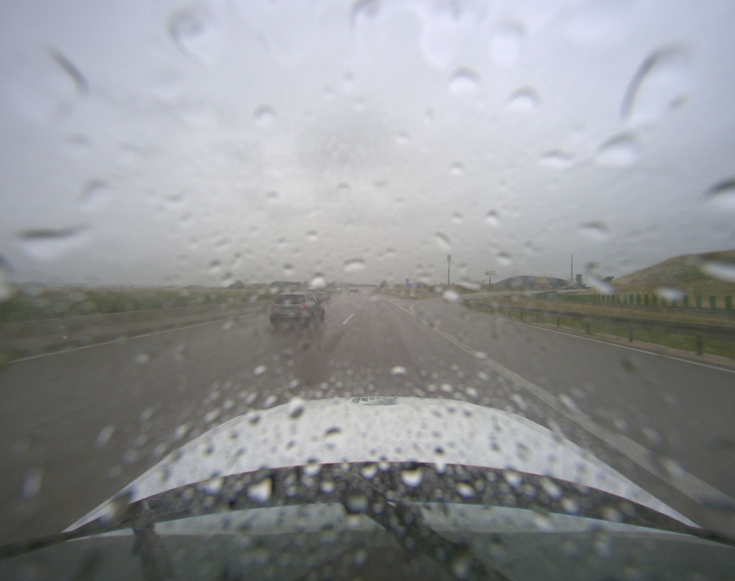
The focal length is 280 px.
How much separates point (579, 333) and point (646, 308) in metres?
11.0

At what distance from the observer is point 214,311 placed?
56.4 feet

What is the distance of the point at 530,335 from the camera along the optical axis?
963 cm

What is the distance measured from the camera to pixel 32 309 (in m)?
8.64

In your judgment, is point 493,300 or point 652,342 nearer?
point 652,342

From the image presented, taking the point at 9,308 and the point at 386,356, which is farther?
the point at 9,308

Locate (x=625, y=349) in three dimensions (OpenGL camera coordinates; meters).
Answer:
(6.52, -1.49, -7.10)

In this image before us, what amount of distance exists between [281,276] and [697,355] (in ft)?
38.3

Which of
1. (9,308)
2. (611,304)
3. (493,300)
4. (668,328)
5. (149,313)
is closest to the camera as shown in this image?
(668,328)

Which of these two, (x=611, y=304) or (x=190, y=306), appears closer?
(x=190, y=306)

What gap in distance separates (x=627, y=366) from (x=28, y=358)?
13.5 metres

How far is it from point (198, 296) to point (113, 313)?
5.94 meters

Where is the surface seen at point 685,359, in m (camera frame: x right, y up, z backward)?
(6.91, -1.47, -6.09)

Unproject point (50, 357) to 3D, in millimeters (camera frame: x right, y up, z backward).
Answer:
(-7600, -1591, -6884)

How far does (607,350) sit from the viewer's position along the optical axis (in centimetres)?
706

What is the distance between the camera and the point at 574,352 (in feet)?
22.3

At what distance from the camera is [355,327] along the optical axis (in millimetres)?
12116

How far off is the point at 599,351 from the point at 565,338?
205cm

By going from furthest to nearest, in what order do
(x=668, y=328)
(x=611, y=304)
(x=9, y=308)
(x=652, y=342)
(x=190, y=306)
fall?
(x=611, y=304) > (x=190, y=306) > (x=652, y=342) > (x=9, y=308) > (x=668, y=328)

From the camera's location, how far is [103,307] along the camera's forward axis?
1094cm

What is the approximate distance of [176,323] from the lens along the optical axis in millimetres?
13873

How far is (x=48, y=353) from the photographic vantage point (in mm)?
7536

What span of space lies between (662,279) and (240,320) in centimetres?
8168
